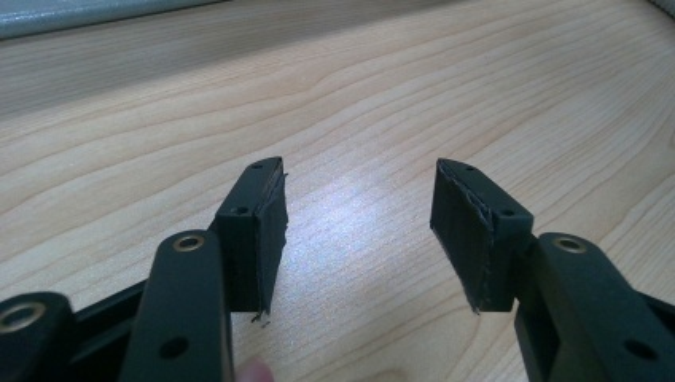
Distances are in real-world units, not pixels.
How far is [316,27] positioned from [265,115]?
0.240 ft

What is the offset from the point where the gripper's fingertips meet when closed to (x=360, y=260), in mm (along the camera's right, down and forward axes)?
(4, 31, 23)

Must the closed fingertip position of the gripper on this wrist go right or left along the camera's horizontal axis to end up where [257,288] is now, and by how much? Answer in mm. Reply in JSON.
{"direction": "left", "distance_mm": 24}

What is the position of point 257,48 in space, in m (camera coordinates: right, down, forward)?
(-0.041, -0.073, 0.177)

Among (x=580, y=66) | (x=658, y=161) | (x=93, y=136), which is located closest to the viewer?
(x=93, y=136)

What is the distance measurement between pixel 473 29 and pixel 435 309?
19.1 centimetres

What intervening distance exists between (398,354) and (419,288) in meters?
0.025

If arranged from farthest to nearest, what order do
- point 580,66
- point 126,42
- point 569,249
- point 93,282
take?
point 580,66 > point 126,42 > point 93,282 > point 569,249

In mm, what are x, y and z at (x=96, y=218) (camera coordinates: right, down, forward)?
(-83, 10, 118)

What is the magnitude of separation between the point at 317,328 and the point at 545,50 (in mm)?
237

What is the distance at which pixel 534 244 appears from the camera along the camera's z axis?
0.072m

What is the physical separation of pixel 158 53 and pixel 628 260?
23.7 cm

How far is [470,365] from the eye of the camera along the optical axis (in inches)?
4.67

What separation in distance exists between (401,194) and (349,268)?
0.136ft

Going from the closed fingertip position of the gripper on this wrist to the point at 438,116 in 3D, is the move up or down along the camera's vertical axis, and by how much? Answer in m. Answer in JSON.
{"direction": "up", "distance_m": 0.034}

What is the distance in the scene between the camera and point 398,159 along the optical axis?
0.520 ft

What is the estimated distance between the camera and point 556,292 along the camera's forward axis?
0.197 ft

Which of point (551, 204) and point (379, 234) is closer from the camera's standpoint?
point (379, 234)

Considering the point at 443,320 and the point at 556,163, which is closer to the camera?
the point at 443,320

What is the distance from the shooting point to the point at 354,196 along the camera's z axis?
0.472ft

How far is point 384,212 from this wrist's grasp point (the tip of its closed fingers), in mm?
41

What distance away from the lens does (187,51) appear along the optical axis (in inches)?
6.53

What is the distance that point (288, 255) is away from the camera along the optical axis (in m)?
0.126

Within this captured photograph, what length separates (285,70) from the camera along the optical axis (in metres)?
0.173

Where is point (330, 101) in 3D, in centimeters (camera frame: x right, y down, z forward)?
(-0.4, -4.4, 16.9)

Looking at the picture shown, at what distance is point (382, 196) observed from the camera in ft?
0.482

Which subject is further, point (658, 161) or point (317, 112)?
point (658, 161)
